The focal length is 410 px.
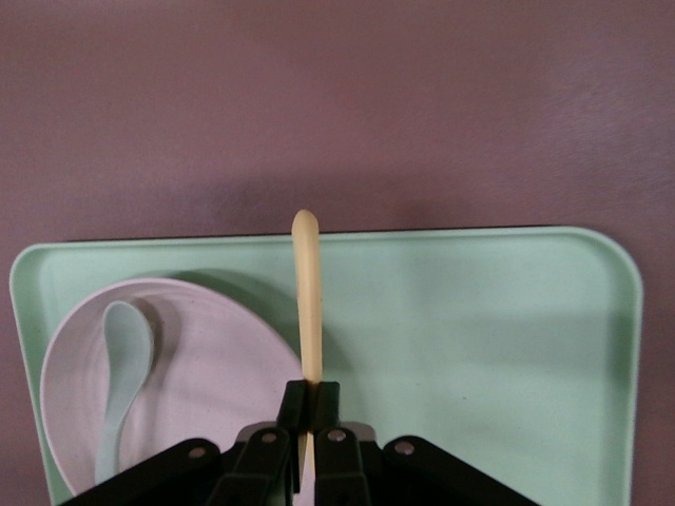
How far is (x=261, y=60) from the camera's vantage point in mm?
222

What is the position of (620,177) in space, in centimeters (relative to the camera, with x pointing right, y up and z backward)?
(13.2, 3.6, -19.0)

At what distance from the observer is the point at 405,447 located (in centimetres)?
10.8

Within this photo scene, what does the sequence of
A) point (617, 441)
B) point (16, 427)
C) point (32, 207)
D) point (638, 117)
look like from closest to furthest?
1. point (638, 117)
2. point (617, 441)
3. point (32, 207)
4. point (16, 427)

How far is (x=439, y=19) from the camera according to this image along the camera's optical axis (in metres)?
0.20

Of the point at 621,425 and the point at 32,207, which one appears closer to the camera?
the point at 621,425

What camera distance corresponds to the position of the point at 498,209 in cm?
20.6

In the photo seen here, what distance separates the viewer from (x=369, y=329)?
0.23 m

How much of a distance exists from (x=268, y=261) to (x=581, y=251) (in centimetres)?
16.6

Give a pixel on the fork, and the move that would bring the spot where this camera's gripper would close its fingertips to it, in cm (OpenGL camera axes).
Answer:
(307,296), offset (-0.1, 4.4, 1.2)

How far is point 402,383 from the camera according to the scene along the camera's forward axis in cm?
23.3

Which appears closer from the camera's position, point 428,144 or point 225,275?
point 428,144

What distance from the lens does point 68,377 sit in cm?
27.0

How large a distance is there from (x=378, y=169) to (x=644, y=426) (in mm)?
190

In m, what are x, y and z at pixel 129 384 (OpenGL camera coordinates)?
(-0.135, -0.083, -0.259)

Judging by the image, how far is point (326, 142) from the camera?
8.72 inches

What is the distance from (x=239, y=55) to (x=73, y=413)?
26.1 cm

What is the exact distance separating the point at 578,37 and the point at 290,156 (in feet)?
0.49
